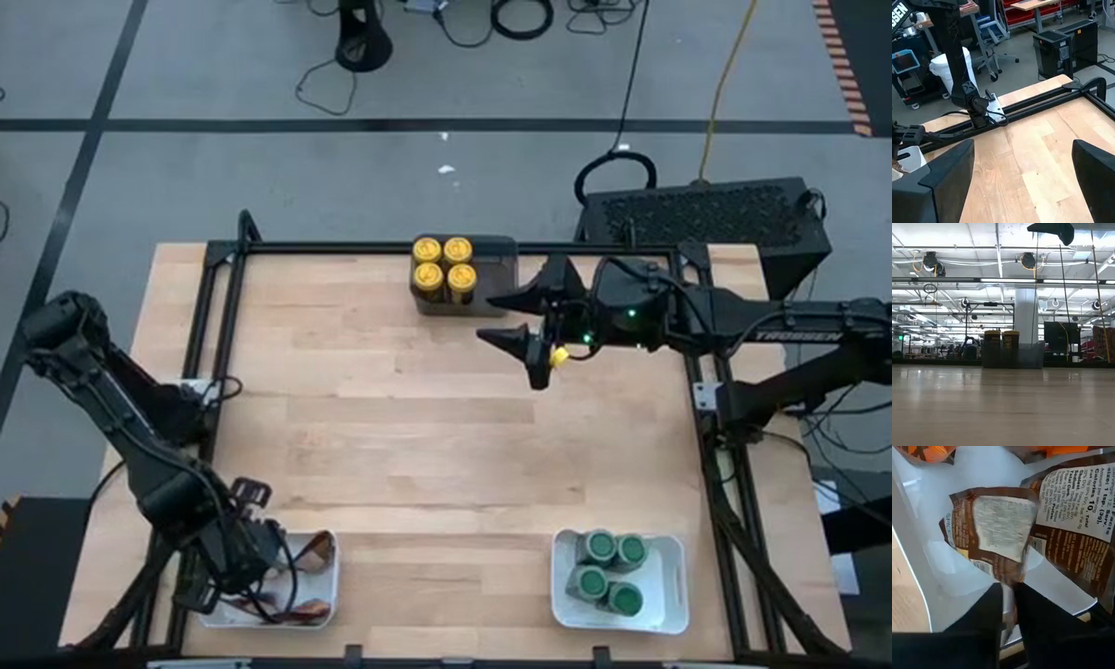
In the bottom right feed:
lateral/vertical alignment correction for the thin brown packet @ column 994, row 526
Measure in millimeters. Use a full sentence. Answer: The in-plane displacement between the gripper axis and the thin brown packet @ column 994, row 526 amounts to 8 mm left and 38 mm up.
